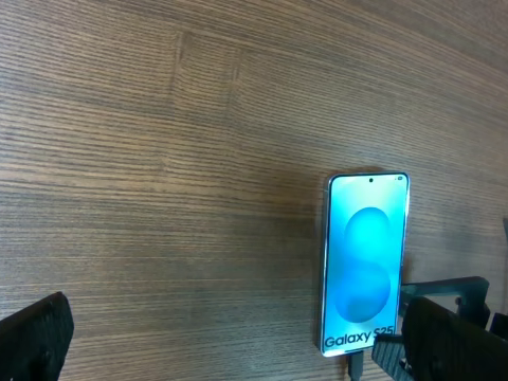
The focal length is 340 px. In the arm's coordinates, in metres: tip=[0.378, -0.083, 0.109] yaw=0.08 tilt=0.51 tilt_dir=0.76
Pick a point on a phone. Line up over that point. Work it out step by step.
Phone: at (367, 196)
Going straight down, the gripper lands at: (159, 219)
Error right in the picture ≈ 0.154 m
Error up in the picture ≈ 0.008 m
Picture right, in the arm's axes = (cos(yaw), sin(yaw)) = (cos(0.08), sin(0.08)) = (0.997, 0.080)
Picture up, in the arm's axes = (-sin(yaw), cos(yaw)) = (-0.080, 0.997)
Move = error right × picture right + error up × picture up = 0.154 × (0.997, 0.080) + 0.008 × (-0.080, 0.997) = (0.153, 0.020) m
Target = tip + move = (0.378, -0.083) + (0.153, 0.020) = (0.531, -0.063) m
Distance to move = √(0.153² + 0.020²) = 0.154 m
Lined up to begin with (within 0.02 m)? 0.154 ≥ 0.02, so no
